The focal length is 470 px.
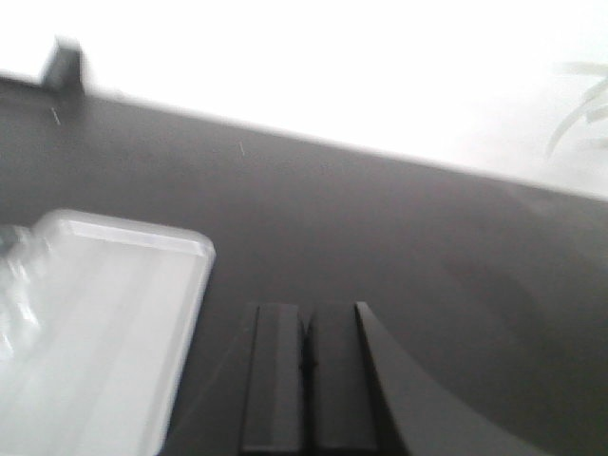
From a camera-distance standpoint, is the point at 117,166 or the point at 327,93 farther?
the point at 327,93

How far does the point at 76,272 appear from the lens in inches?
15.16

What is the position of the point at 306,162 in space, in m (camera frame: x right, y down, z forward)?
(0.004, -0.081, 0.738)

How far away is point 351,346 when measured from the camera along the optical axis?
9.5cm

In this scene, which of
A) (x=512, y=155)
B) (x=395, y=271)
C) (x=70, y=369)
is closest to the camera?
(x=70, y=369)

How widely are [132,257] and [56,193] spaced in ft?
0.465

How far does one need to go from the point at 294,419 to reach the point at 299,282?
14.78 inches

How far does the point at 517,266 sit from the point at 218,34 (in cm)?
56.9

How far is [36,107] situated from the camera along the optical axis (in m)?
0.690

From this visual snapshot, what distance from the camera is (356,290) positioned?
457mm

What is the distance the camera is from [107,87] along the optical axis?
80.6cm

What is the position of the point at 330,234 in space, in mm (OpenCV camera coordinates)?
(30, 23, 547)

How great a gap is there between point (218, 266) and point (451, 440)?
15.33 inches

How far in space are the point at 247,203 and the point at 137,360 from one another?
27.5 cm

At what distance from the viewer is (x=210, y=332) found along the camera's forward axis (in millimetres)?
362

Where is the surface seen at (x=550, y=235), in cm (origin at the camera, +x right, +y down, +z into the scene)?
(36.2, 3.1, 69.7)

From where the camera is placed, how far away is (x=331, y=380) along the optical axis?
0.086 meters

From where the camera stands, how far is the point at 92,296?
1.195 feet

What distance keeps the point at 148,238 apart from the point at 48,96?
1.378 feet

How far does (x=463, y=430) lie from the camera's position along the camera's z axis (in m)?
0.067

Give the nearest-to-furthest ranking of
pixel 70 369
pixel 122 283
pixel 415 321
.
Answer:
pixel 70 369 < pixel 122 283 < pixel 415 321

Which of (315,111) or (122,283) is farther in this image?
(315,111)

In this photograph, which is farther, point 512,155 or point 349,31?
point 512,155
